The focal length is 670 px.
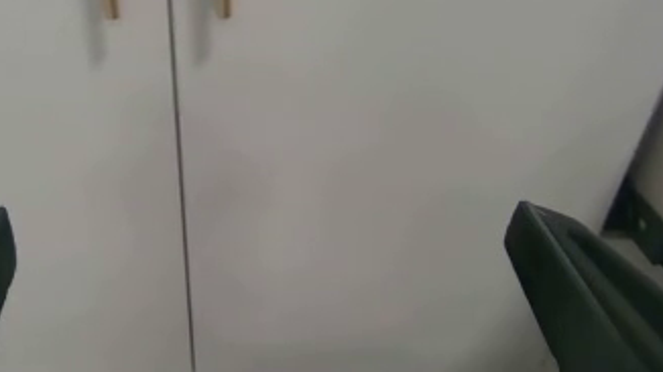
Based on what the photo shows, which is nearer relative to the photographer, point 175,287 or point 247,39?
point 247,39

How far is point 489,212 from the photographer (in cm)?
67.3

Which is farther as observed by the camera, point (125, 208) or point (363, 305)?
point (363, 305)

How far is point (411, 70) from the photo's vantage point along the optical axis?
57.2 cm

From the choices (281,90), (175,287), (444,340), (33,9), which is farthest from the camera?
(444,340)

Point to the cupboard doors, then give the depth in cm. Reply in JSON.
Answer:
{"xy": [175, 127], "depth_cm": 56.9}

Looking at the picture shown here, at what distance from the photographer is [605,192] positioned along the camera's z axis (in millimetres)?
676

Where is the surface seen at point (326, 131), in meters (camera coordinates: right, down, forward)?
(-0.007, -0.047, 0.594)

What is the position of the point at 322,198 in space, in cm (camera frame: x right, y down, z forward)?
(-1.1, 1.2, 63.5)

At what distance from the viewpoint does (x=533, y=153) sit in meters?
0.640

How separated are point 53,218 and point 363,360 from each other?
1.274 ft

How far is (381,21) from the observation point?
0.544 m

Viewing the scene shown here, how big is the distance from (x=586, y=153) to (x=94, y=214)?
1.470ft

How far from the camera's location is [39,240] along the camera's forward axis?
61.4 cm

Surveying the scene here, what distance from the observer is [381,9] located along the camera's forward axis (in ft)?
1.762

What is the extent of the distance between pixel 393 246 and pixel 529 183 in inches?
5.34

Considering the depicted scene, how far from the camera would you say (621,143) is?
647 millimetres

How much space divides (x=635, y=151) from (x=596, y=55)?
113mm
